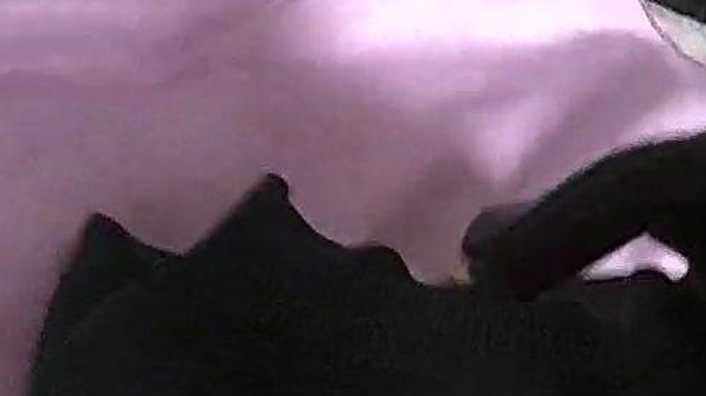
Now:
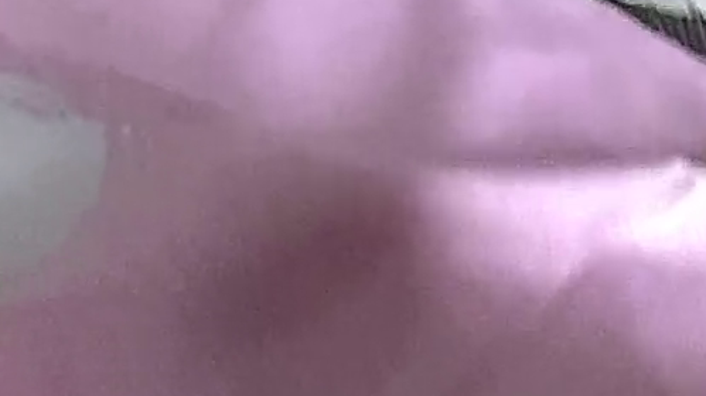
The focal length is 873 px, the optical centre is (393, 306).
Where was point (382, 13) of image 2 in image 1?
out of view
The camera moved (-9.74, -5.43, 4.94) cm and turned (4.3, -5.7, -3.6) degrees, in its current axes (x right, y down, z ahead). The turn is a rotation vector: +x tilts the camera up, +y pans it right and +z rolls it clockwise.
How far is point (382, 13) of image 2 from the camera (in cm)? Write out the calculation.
Match in image 1: out of view, so can't triangulate
Estimated depth ≈ 34.5 cm
